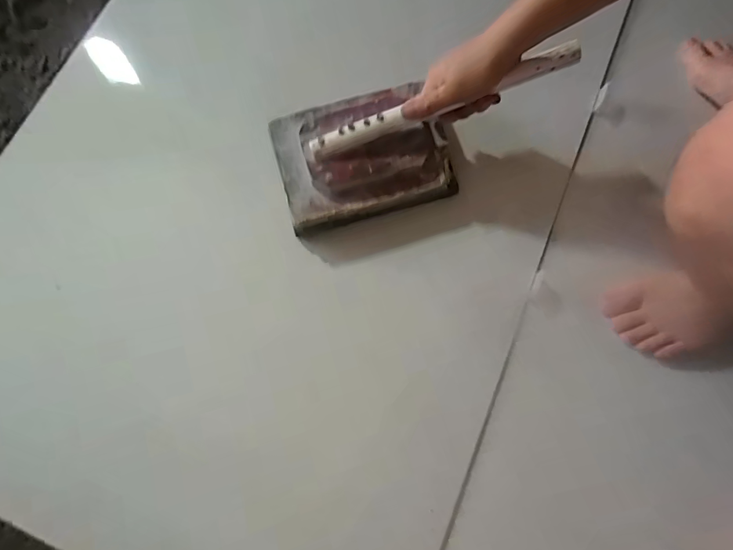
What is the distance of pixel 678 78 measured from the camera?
0.561 meters

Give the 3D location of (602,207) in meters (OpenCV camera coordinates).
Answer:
(0.313, -0.089, 0.547)

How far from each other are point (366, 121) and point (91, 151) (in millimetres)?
501

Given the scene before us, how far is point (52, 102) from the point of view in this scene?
62.2 cm

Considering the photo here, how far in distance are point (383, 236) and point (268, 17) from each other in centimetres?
75.3

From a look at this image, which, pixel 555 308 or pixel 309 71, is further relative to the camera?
pixel 309 71

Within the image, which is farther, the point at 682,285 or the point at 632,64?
the point at 632,64

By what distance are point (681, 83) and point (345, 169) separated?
47.5 centimetres

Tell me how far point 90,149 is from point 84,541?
1.882 ft

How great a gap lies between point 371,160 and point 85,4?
1.956ft

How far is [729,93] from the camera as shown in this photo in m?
0.535

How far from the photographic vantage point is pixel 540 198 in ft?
1.837

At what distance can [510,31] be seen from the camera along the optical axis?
0.420 metres

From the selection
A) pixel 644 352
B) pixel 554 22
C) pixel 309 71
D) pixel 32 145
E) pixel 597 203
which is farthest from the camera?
pixel 309 71

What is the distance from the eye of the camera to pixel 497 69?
445 millimetres

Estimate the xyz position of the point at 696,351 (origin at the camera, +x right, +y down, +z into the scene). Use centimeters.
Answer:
(38.6, 8.9, 48.1)

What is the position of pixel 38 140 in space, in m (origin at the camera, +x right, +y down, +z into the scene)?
(-0.498, -0.205, 0.625)

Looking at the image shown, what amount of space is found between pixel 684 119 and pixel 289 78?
36.10 inches

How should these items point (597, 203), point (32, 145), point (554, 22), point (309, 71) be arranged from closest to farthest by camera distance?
point (554, 22)
point (597, 203)
point (32, 145)
point (309, 71)

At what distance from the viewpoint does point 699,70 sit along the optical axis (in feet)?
1.821

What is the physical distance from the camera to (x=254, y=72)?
1.052 metres

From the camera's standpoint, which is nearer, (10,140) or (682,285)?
(682,285)

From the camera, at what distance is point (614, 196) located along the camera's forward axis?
54.7 centimetres
